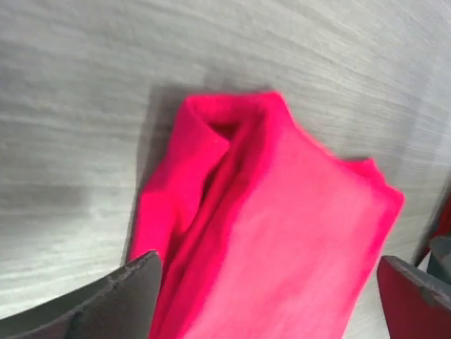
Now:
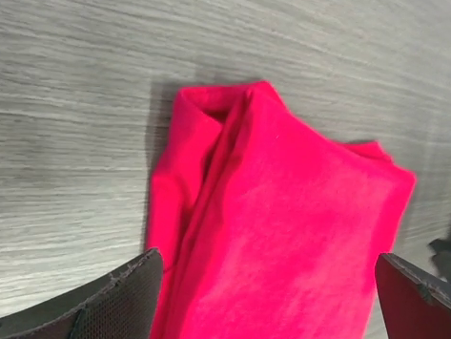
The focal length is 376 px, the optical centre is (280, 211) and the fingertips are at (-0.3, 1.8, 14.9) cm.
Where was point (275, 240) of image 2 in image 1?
[269, 263]
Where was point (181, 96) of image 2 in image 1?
[186, 106]
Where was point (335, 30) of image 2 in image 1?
[350, 40]
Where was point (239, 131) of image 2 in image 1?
[248, 149]
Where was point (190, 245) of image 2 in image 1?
[179, 272]
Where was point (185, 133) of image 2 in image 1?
[187, 148]
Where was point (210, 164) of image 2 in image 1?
[211, 185]
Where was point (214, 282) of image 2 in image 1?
[204, 310]
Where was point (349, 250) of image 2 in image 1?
[336, 270]
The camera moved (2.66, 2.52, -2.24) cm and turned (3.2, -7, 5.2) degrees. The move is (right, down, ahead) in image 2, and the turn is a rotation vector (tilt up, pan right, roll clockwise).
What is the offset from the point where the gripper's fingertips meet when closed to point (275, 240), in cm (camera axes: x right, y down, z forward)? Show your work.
Same point in image 1: (269, 263)
Lens distortion: small
Corrected for the turn = (269, 263) rotated by (-3.2, 7, -5.2) degrees = (321, 284)
Parallax in x = 321 - 275 = 46 px
Pixels from centre = 321 - 280 = 41 px
Depth = (focal length * move right - pixels from centre * move ahead) / parallax = (376 * 2.66 - 41 * (-2.24)) / 46 = (1000.16 - (-91.84)) / 46 = 1092 / 46 = 23.7 cm
Right of the camera = (x - centre x) * depth / focal length = (275 - 280) * 23.7 / 376 = -0.3 cm
Down from the camera = (y - centre y) * depth / focal length = (240 - 211) * 23.7 / 376 = 1.8 cm
Offset = (right, down, depth) - fingertips = (-0.3, 1.8, 23.7) - (-0.3, 1.8, 14.9) = (0.0, 0.0, 8.8) cm
Between the fingers? no
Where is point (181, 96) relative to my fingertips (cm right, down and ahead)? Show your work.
Same point in image 1: (186, 106)
Lens distortion: small
Corrected for the turn = (186, 106) rotated by (-3.2, 7, -5.2) degrees = (227, 137)
Parallax in x = 227 - 181 = 46 px
Pixels from centre = 227 - 280 = -53 px
Depth = (focal length * move right - pixels from centre * move ahead) / parallax = (376 * 2.66 - (-53) * (-2.24)) / 46 = (1000.16 - 118.72) / 46 = 881.44 / 46 = 19.2 cm
Right of the camera = (x - centre x) * depth / focal length = (181 - 280) * 19.2 / 376 = -5.1 cm
Down from the camera = (y - centre y) * depth / focal length = (96 - 211) * 19.2 / 376 = -5.9 cm
Offset = (right, down, depth) - fingertips = (-5.1, -5.9, 19.2) - (-0.3, 1.8, 14.9) = (-4.8, -7.7, 4.3) cm
Between the fingers? no
